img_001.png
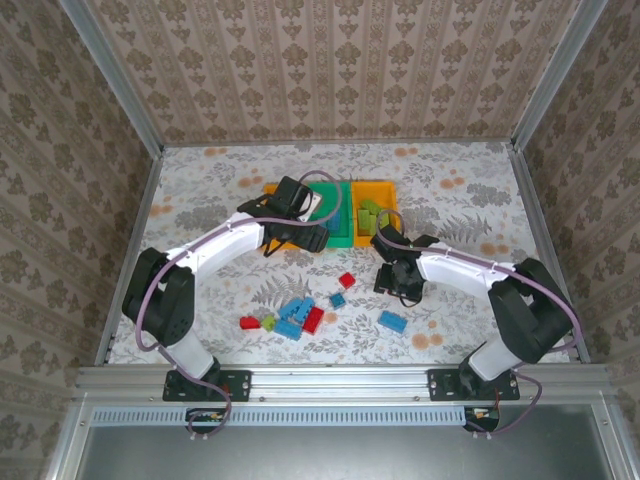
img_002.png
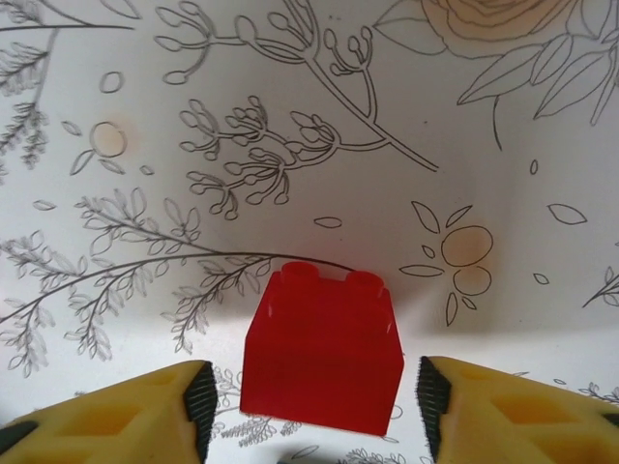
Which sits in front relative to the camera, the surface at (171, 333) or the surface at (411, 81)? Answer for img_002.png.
surface at (411, 81)
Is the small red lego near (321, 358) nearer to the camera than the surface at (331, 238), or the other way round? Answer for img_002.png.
small red lego near (321, 358)
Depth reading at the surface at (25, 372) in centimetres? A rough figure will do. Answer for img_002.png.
12
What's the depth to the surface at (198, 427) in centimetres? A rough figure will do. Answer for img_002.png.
8
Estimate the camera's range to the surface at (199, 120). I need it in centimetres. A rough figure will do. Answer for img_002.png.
9
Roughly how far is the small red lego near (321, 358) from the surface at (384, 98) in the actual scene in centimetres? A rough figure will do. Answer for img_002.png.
6
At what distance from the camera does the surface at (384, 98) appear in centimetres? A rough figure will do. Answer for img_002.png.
8
